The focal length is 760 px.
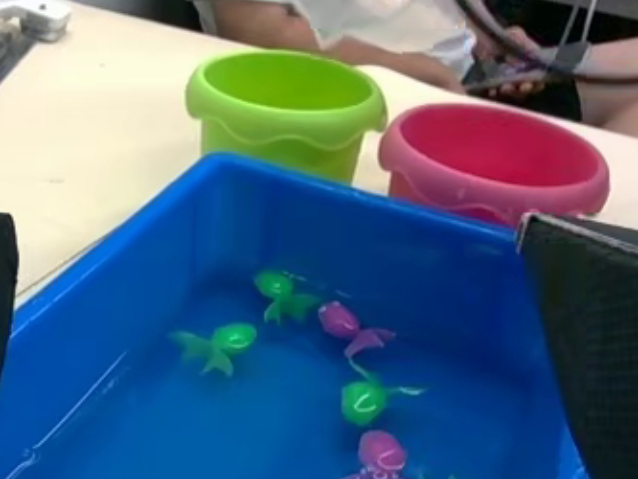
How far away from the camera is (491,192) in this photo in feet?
1.123

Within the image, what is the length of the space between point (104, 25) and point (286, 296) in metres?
0.512

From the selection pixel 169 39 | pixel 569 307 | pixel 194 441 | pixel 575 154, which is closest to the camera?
pixel 569 307

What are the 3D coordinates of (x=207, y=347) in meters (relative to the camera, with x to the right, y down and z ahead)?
(-0.050, 0.048, 0.329)

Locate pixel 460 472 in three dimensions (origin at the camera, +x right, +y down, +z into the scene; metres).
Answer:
(0.051, 0.086, 0.281)

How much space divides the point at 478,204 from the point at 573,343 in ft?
0.846

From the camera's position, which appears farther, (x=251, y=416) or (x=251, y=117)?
(x=251, y=117)

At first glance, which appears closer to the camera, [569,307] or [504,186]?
[569,307]

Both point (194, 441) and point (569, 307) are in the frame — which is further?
point (194, 441)

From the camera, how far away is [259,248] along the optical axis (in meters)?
0.364

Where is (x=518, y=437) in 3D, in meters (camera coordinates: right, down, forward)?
(0.076, 0.078, 0.301)

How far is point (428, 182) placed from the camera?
0.354 metres

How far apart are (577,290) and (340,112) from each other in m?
0.306

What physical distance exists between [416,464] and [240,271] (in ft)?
0.435

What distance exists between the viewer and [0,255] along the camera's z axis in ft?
0.285

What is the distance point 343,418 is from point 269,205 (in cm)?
10.8

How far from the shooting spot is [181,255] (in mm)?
329

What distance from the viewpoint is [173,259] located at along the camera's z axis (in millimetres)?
323

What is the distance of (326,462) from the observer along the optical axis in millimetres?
278

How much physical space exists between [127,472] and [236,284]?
0.416 feet

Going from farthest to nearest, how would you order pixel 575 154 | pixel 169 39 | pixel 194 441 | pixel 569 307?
1. pixel 169 39
2. pixel 575 154
3. pixel 194 441
4. pixel 569 307

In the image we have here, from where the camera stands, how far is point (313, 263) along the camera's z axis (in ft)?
1.175

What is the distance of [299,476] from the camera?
270 millimetres
